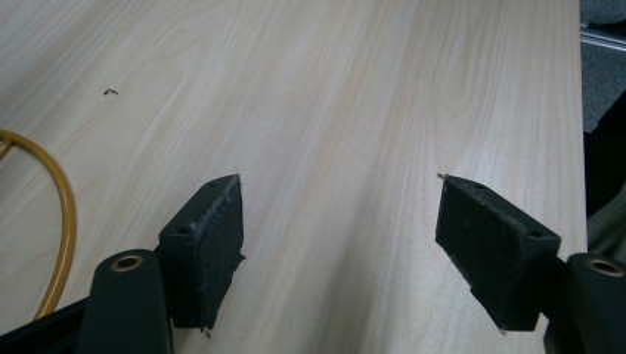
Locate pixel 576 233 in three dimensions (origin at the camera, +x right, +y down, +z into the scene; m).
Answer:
(0.127, 0.027, 0.153)

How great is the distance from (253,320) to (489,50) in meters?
0.208

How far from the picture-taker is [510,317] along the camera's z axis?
0.072 m

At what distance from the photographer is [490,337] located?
13.5cm

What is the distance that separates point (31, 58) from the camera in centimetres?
20.0

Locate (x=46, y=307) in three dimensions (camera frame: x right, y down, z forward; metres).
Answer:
(-0.114, 0.056, 0.136)

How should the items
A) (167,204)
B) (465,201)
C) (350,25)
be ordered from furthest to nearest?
(350,25) → (167,204) → (465,201)

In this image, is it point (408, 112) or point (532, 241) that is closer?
point (532, 241)

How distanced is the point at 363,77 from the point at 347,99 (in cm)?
2.0

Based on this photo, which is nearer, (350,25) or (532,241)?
(532,241)

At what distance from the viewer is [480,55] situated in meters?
0.201

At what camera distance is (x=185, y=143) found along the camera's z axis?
17.4cm

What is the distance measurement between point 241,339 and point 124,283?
0.285 feet

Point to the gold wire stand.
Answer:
(65,221)

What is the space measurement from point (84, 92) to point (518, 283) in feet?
0.750

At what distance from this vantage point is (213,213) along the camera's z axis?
0.259 feet

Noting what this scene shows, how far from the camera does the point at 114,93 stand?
18.8 centimetres

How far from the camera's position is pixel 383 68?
19.6 cm
